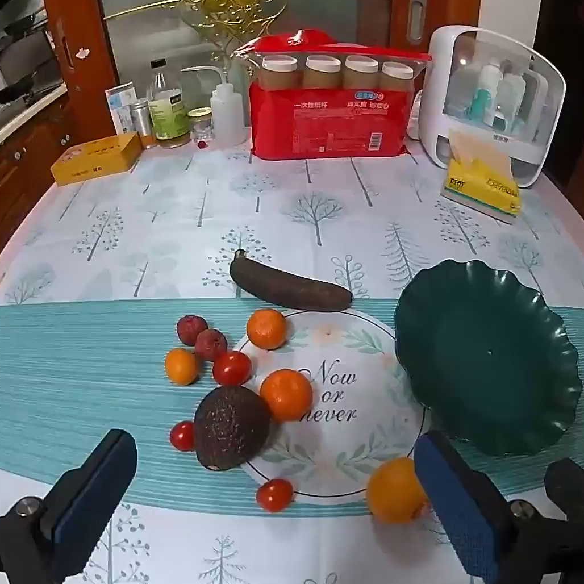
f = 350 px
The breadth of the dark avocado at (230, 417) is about 5.8 cm.
